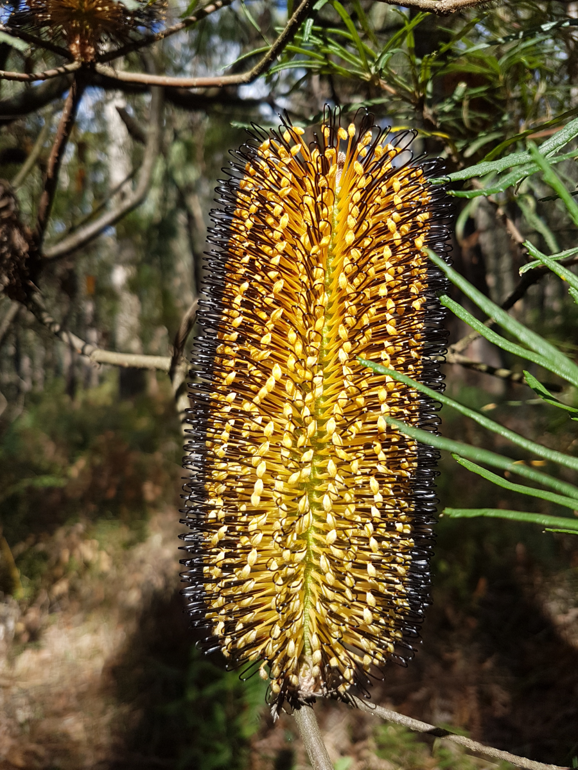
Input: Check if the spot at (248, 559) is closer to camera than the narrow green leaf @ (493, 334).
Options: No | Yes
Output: No
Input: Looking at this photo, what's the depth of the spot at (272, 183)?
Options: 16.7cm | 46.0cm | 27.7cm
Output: 27.7cm
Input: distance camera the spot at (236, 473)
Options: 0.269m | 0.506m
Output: 0.269m
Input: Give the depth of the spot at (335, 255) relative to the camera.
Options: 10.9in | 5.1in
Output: 10.9in
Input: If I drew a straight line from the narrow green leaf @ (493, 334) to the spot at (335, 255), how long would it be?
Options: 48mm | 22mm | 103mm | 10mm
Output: 103mm
